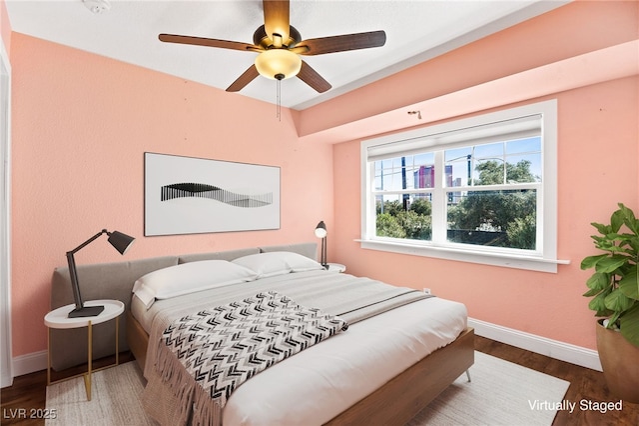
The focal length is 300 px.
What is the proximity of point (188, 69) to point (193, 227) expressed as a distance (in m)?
1.58

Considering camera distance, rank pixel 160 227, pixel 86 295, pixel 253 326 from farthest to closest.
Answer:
pixel 160 227, pixel 86 295, pixel 253 326

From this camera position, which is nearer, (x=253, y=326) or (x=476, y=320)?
(x=253, y=326)

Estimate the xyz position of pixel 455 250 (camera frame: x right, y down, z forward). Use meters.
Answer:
(1.48, 0.41, 3.27)

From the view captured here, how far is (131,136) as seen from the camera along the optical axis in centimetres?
288

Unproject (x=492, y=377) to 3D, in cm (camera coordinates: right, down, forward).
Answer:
(134, 127, 233)

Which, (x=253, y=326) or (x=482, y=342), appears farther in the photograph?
(x=482, y=342)

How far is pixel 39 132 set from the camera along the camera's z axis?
2.45m

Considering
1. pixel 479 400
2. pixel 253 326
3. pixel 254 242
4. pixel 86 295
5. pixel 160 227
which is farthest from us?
pixel 254 242

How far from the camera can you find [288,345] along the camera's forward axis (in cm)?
153

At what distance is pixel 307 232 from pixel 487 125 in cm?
255

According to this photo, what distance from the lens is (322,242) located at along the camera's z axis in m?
4.48

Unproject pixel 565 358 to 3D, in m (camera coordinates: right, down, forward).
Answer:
(2.10, 1.24, 2.57)

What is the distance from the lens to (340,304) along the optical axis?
2160 mm

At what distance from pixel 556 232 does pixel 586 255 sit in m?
0.27

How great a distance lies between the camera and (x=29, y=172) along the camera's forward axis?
2.41 meters

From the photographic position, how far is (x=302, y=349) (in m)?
1.54

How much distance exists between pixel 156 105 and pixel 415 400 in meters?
3.32

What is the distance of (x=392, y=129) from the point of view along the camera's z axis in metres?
3.84

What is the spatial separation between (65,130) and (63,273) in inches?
47.1

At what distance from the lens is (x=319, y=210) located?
4.49m

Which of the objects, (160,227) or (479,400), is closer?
(479,400)

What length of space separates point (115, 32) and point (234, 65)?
935 mm
